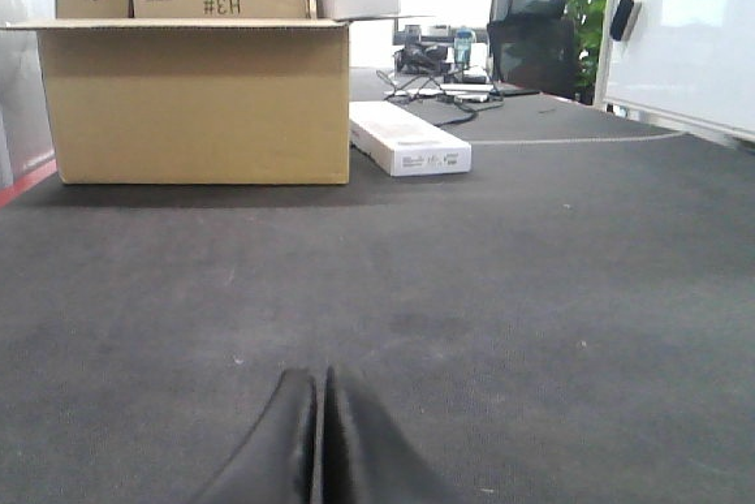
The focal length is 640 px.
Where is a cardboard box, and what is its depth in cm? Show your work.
Pixel: (195, 102)
Edges: (46, 101), (348, 101)
Size in the image = 348 - 46 = 302 px
Physical size ≈ 44.2 cm
Depth = focal length × physical size / size in the image = 640 × 44.2 / 302 = 93.7 cm
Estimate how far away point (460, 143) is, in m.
1.084
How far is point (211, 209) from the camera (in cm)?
89.1
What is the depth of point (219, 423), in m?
0.421
